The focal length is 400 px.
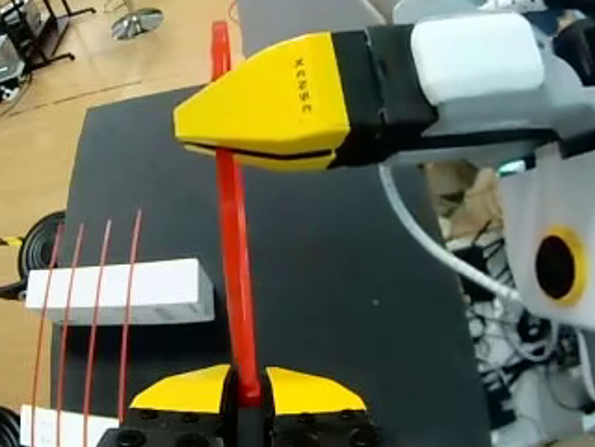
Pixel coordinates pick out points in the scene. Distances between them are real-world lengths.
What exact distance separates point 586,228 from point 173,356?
0.58 metres

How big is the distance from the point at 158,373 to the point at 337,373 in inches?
10.68

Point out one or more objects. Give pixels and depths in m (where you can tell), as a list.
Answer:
- black table mat (339,326): 0.588 m
- thin red tape strip (240,280)

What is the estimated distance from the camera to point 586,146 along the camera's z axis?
102 mm

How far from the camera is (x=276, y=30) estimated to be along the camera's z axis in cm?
177.7

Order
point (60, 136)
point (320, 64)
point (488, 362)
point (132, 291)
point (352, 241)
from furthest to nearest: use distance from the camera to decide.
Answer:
1. point (60, 136)
2. point (488, 362)
3. point (352, 241)
4. point (132, 291)
5. point (320, 64)

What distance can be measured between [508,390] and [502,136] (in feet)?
4.30

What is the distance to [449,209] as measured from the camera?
1545 mm

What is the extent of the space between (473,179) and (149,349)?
4.864 feet

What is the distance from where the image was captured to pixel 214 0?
2352mm

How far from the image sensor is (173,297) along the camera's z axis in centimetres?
49.7

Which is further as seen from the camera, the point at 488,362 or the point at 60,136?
the point at 60,136

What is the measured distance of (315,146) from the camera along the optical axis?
3.90 inches

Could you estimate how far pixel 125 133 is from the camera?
77.6cm

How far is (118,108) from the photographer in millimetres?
813

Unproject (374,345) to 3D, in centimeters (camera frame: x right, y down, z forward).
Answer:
(11.9, 18.5, 57.3)

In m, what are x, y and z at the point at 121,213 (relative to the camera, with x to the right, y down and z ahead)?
(-0.326, -0.016, 0.682)

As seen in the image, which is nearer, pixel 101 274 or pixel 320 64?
pixel 320 64
